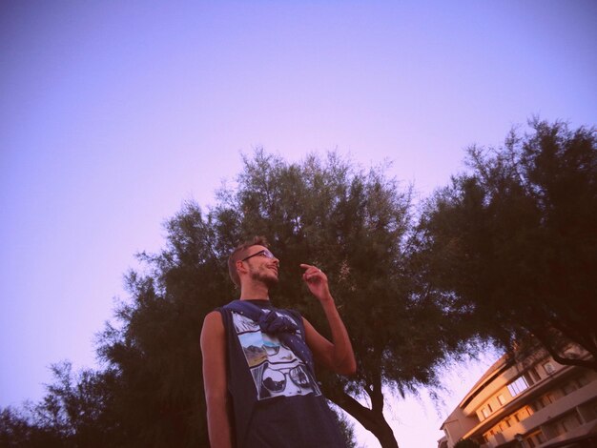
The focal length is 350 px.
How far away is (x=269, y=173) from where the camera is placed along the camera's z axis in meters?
13.8

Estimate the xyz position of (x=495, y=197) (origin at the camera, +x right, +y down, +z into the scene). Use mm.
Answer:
(7637, -1017, 13438)

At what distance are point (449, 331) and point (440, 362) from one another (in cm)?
115

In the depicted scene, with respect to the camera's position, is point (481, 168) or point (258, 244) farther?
point (481, 168)

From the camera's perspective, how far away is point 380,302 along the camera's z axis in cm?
1023

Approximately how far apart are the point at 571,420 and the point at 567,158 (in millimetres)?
33857

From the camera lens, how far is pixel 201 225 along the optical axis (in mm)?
13406

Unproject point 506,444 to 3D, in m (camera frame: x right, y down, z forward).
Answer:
(22.38, 23.71, 37.22)

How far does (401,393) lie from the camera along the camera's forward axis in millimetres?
11828

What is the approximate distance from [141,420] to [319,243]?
10.4 metres

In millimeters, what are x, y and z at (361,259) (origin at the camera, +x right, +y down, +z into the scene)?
(2023, 1141, 11055)

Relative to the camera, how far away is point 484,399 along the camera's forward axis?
4747 cm

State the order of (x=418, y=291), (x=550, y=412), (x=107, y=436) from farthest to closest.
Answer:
(x=550, y=412)
(x=107, y=436)
(x=418, y=291)

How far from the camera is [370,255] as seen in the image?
11.1 m

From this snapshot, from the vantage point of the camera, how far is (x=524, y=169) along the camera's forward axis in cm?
1393

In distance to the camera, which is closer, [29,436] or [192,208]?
[192,208]

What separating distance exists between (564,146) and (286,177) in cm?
1095

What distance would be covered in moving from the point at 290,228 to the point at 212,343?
9980mm

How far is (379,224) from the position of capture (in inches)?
486

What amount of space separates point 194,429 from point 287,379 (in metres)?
12.3

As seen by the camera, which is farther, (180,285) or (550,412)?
(550,412)

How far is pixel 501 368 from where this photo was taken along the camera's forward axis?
40.8 m

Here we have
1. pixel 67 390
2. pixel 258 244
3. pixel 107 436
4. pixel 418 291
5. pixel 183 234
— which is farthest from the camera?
pixel 67 390
